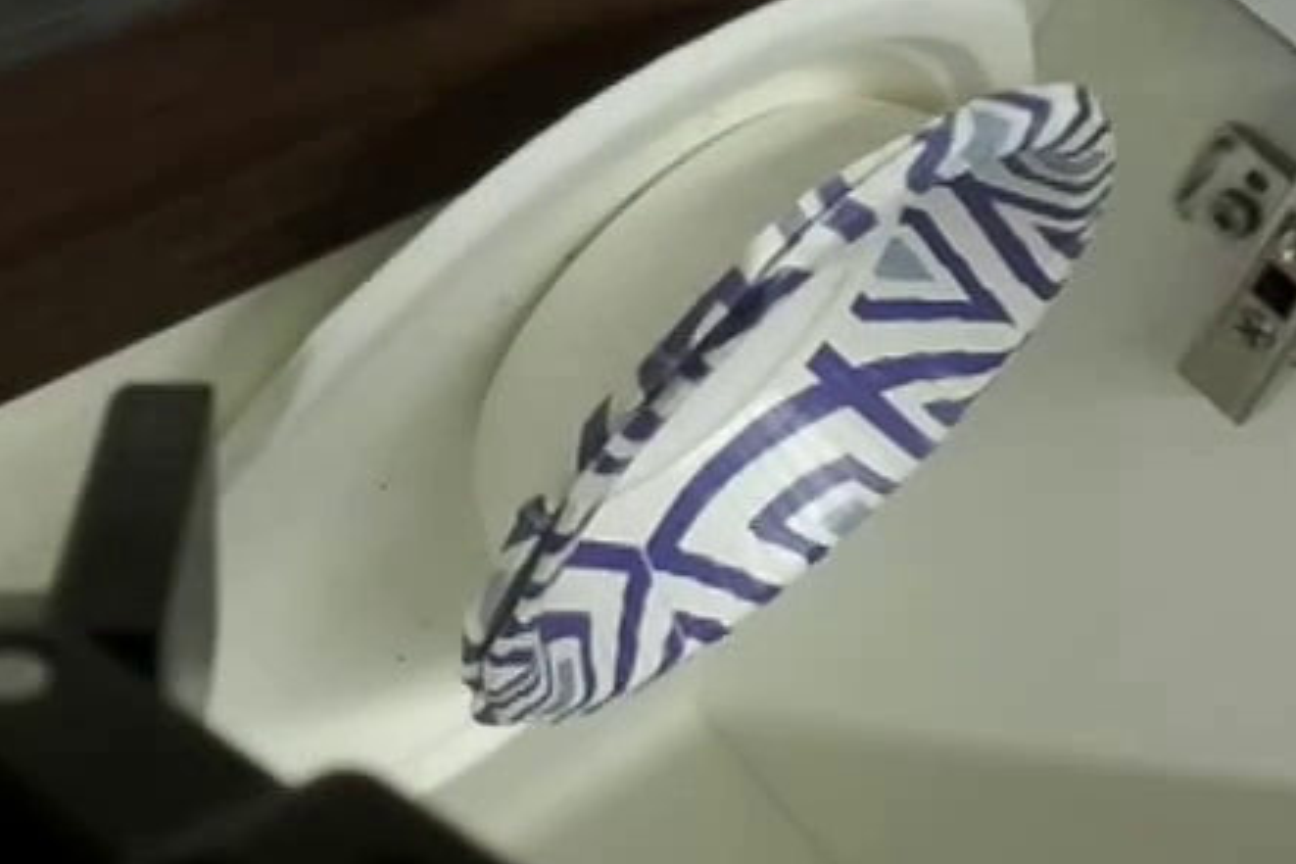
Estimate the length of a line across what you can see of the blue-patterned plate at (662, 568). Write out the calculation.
True span ~ 14.5 cm
Opposite edges: (477, 714), (1094, 97)
Span in the image = sqrt((1094 - 477)**2 + (714 - 97)**2) = 873 px
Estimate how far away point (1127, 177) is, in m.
0.411
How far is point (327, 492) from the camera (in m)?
0.342
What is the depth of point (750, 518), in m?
0.440
